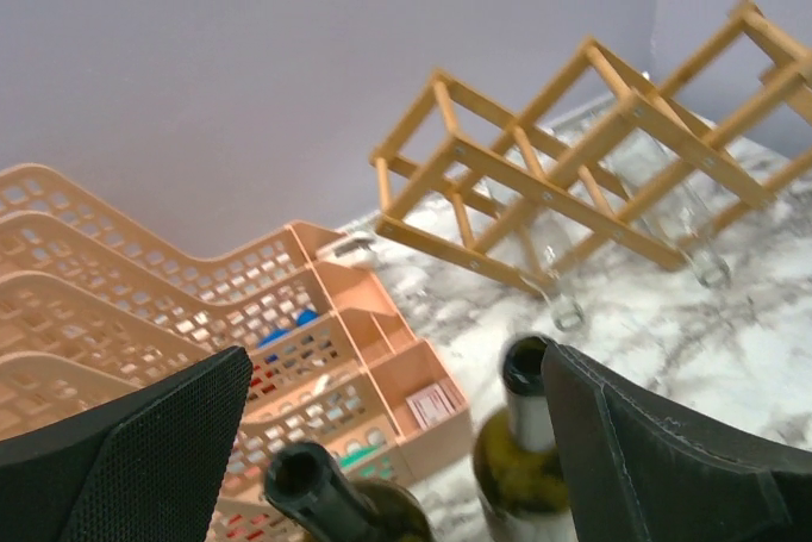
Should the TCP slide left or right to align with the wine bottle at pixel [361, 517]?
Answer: left
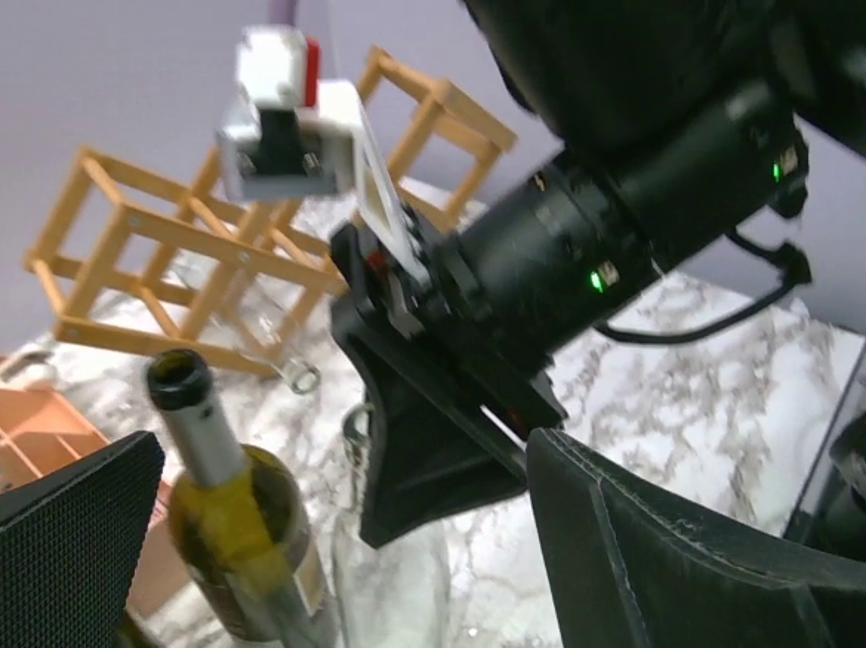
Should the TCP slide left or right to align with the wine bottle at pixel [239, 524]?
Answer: left
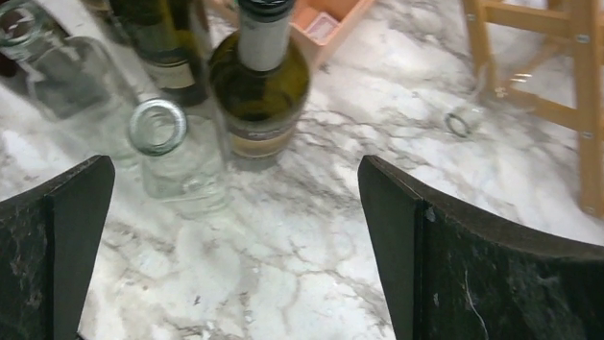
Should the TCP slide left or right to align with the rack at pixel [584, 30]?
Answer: right
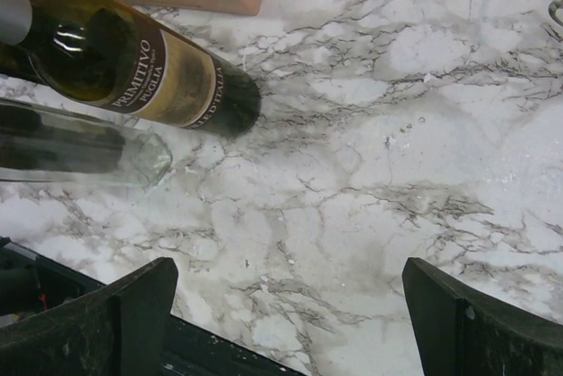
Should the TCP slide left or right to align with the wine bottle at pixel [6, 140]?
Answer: left
